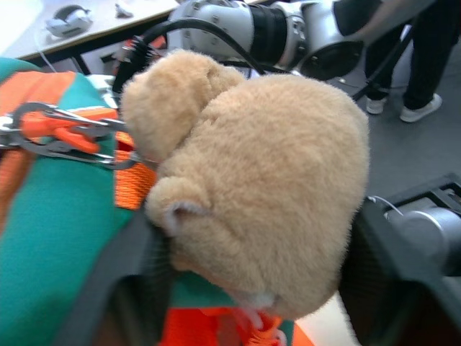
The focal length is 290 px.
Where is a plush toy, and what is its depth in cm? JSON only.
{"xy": [266, 181], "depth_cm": 6.8}
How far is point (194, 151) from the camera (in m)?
0.073
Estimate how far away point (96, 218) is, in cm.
8.9
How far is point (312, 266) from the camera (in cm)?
6.9
